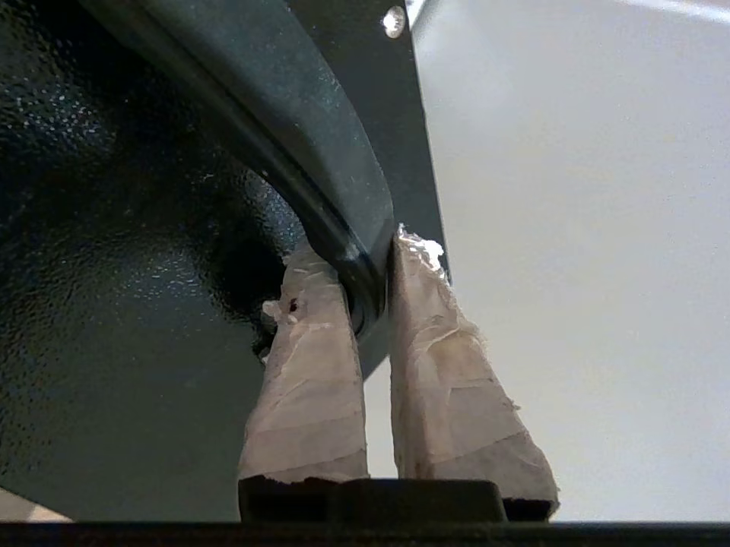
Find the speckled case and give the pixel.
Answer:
[64,228]

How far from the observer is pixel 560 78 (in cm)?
43.2

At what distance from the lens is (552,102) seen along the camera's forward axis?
0.432 meters

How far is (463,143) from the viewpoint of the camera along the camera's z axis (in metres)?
0.441

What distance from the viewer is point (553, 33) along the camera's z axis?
0.435m

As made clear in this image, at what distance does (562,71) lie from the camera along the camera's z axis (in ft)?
1.418
